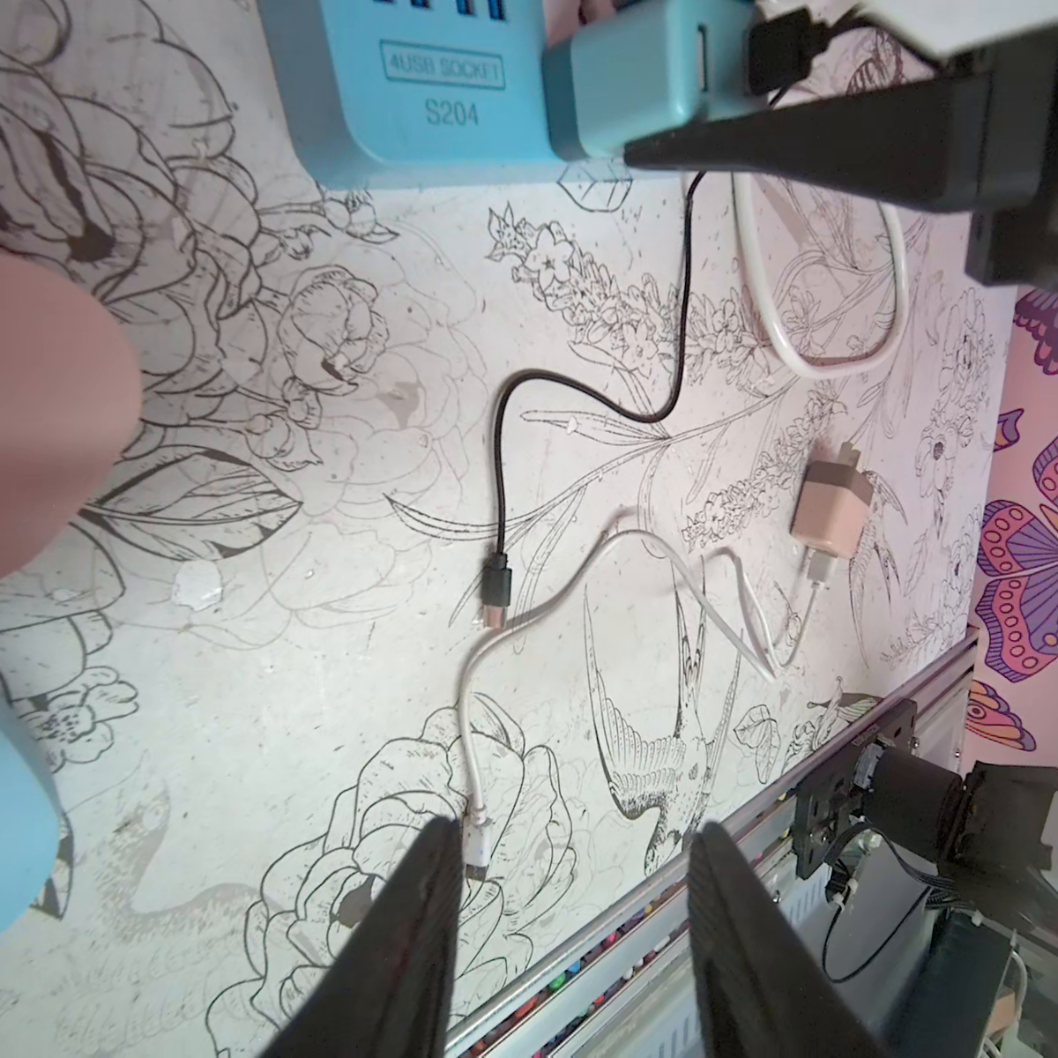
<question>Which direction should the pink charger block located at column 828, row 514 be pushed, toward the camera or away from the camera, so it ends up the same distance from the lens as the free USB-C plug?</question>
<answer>toward the camera</answer>
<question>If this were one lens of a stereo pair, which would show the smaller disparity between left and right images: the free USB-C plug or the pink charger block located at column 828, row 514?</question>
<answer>the pink charger block</answer>
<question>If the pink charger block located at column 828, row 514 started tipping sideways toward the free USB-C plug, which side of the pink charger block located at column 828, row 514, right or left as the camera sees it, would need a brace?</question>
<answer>left</answer>
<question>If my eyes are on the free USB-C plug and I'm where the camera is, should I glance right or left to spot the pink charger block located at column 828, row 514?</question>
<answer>right</answer>
